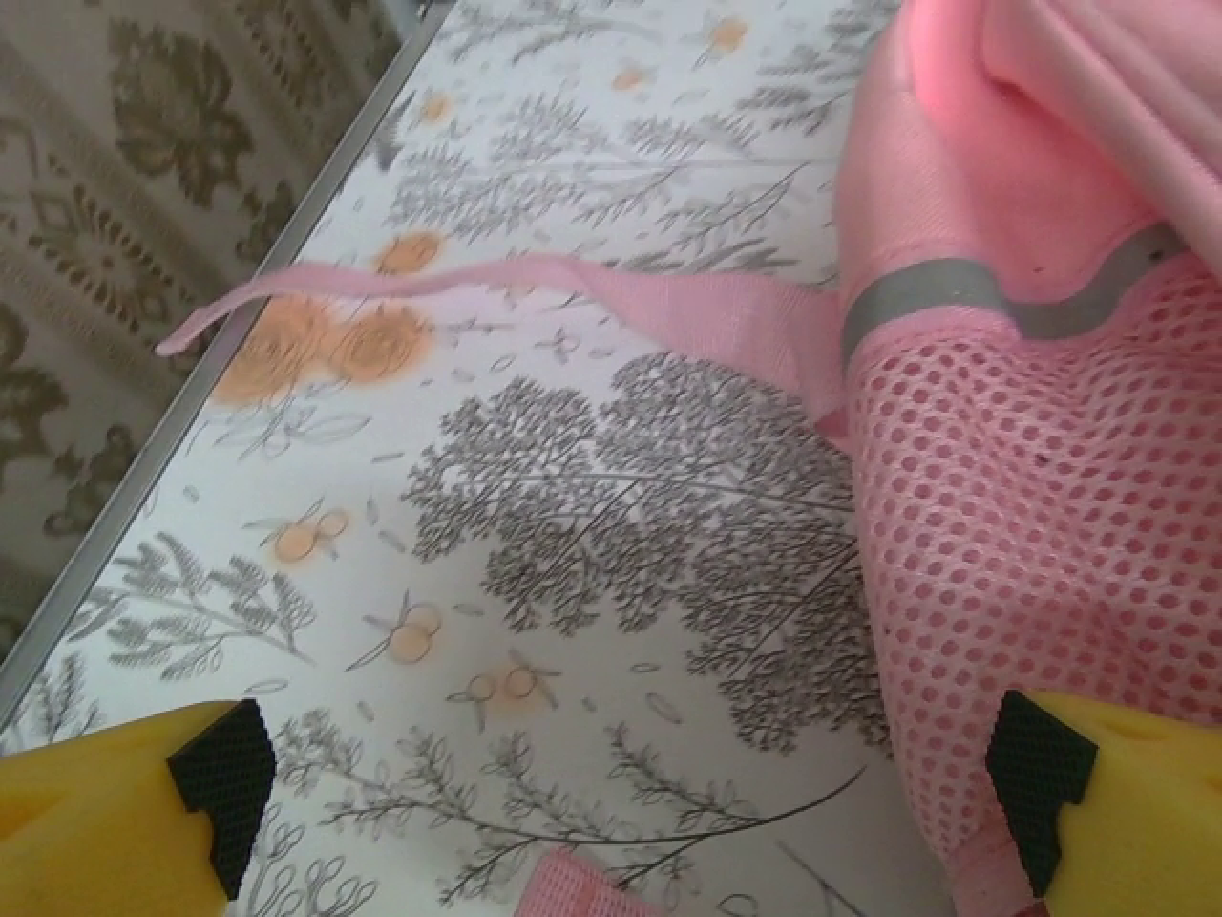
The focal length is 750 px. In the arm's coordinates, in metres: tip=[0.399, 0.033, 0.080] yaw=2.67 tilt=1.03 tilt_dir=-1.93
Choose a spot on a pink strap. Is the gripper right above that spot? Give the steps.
Pink strap: pixel (770, 329)
Going straight down, the gripper lands at: (690, 804)
Offset right in the image ≈ 0.029 m
Offset up in the image ≈ 0.118 m
Image right, in the arm's axes = (cos(yaw), sin(yaw)) = (cos(2.67), sin(2.67)) = (-0.891, 0.454)
Image up, in the arm's axes = (-sin(yaw), cos(yaw)) = (-0.454, -0.891)
Move = offset right × image right + offset up × image up = 0.029 × (-0.891, 0.454) + 0.118 × (-0.454, -0.891) = (-0.079, -0.092) m
Goal = tip + move = (0.399, 0.033) + (-0.079, -0.092) = (0.320, -0.059) m
Distance to move = √((-0.079)² + (-0.092)²) = 0.121 m
Lined up (within 0.02 m)? 0.121 ≥ 0.02, so no
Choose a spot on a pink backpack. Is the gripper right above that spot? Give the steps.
Pink backpack: pixel (1012, 362)
Going straight down, the gripper lands at: (690, 804)
Offset right in the image ≈ 0.070 m
Offset up in the image ≈ 0.069 m
Image right, in the arm's axes = (cos(yaw), sin(yaw)) = (cos(2.67), sin(2.67)) = (-0.891, 0.454)
Image up, in the arm's axes = (-sin(yaw), cos(yaw)) = (-0.454, -0.891)
Move = offset right × image right + offset up × image up = 0.070 × (-0.891, 0.454) + 0.069 × (-0.454, -0.891) = (-0.094, -0.030) m
Goal = tip + move = (0.399, 0.033) + (-0.094, -0.030) = (0.305, 0.003) m
Distance to move = √((-0.094)² + (-0.030)²) = 0.099 m
Lined up (within 0.02 m)? 0.099 ≥ 0.02, so no
